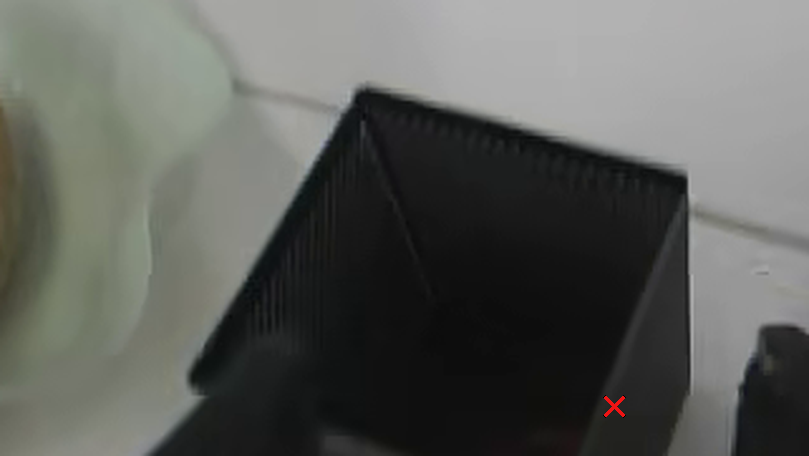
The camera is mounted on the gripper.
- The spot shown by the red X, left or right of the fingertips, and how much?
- right: 0.7 inches
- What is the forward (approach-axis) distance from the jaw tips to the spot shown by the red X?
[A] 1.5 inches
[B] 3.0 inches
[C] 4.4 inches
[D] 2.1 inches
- B
